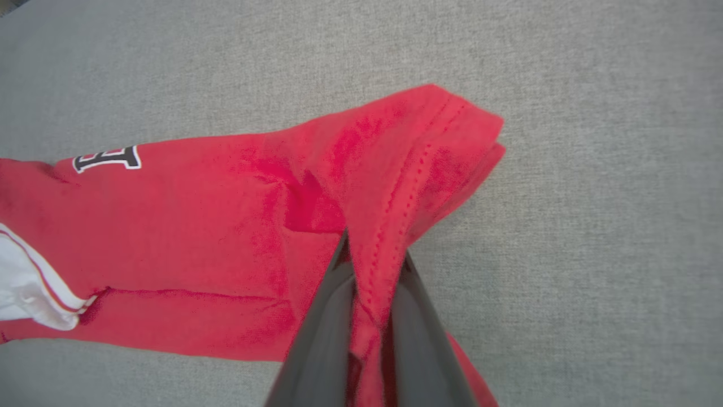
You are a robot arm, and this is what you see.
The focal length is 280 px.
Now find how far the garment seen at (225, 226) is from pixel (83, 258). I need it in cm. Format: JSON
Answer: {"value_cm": 12.2}
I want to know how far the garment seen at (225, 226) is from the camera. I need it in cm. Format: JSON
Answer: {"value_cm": 16.9}
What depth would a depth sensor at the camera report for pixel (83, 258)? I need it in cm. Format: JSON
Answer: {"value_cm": 19.2}
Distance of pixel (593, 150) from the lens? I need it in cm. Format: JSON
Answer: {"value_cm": 12.7}
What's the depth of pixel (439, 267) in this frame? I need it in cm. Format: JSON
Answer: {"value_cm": 14.0}
